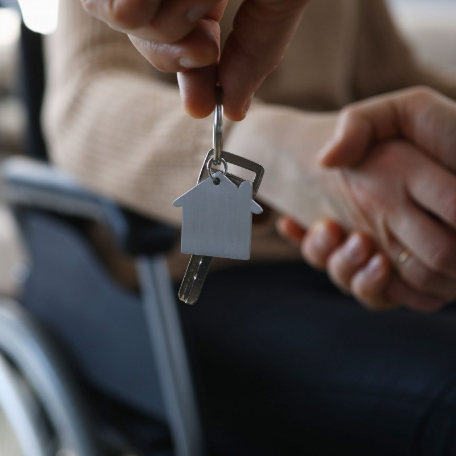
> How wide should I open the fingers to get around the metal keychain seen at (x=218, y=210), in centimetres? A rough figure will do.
3 centimetres
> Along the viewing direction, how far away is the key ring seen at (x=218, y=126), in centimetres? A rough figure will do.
33 centimetres
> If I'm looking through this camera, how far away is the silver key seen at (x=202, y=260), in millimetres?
351 millimetres
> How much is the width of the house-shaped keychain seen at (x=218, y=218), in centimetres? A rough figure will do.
3 centimetres
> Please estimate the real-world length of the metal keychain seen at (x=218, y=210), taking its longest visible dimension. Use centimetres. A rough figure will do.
9 centimetres
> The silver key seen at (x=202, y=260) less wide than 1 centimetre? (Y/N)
N
